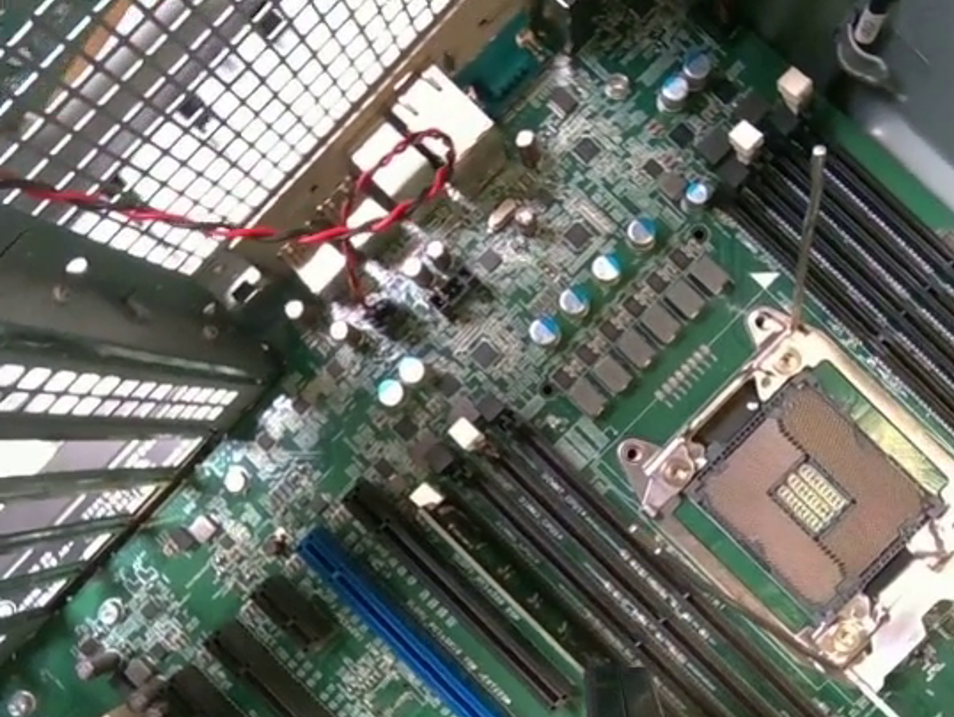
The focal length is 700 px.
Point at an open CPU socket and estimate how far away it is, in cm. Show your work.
Location: (816, 501)
Endpoints: (753, 563), (906, 410)
Apparent span = sqrt((906 - 753)**2 + (563 - 410)**2) = 216 px
True span ~ 6.5 cm
Distance = focal length * true span / apparent span = 700 * 6.5 / 216 = 21.1 cm
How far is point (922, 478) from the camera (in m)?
0.208
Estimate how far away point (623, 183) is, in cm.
21.5
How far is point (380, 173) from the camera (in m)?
0.190
